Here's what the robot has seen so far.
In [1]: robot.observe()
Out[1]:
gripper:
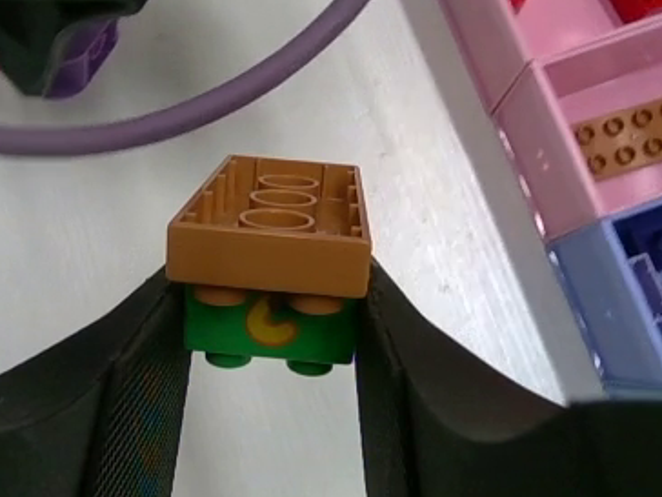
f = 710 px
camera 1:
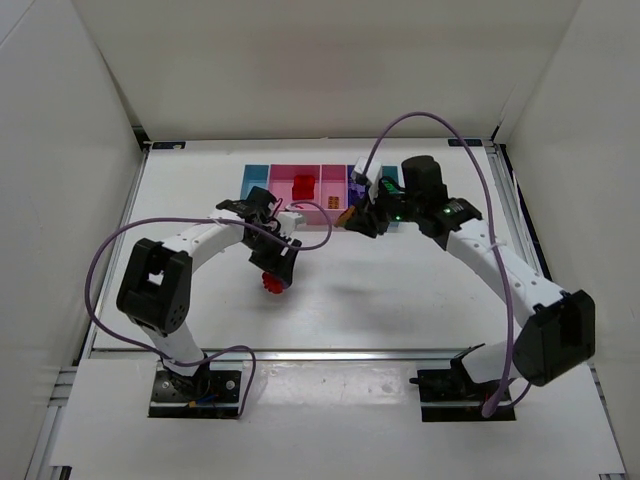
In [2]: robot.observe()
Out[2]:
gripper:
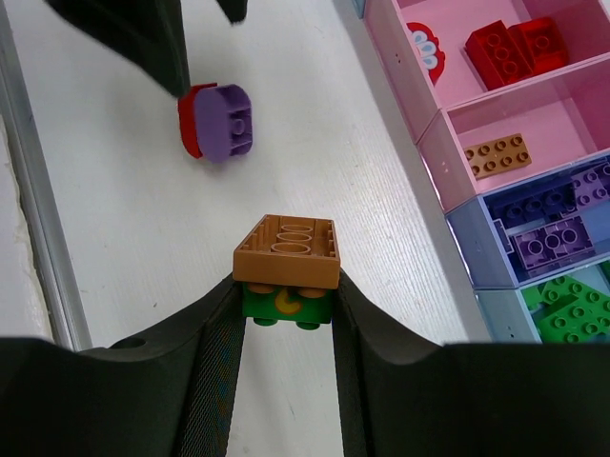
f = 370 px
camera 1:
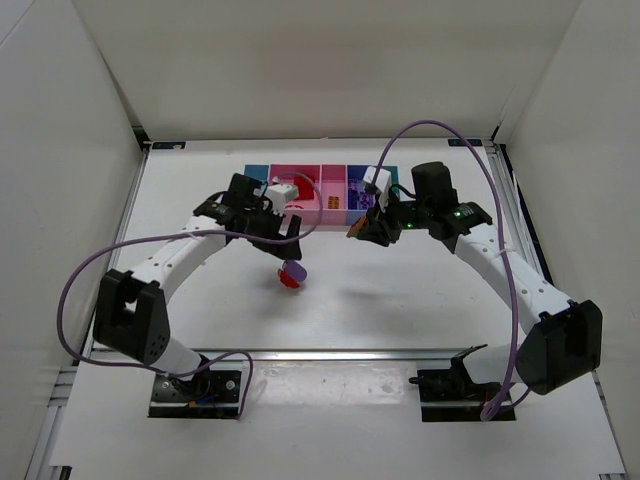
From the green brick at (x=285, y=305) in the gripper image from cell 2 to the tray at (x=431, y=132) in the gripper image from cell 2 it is 0.26 meters.
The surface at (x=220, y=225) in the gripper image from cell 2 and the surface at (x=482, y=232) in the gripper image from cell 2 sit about 0.23 meters from each other.
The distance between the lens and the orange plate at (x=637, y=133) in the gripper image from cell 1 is 0.37 meters.
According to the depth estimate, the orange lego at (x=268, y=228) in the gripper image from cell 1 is 0.12 meters from the camera.
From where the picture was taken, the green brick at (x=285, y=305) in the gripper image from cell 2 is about 0.12 meters away.
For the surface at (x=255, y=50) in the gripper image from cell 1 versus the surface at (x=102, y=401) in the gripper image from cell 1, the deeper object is the surface at (x=255, y=50) in the gripper image from cell 1.
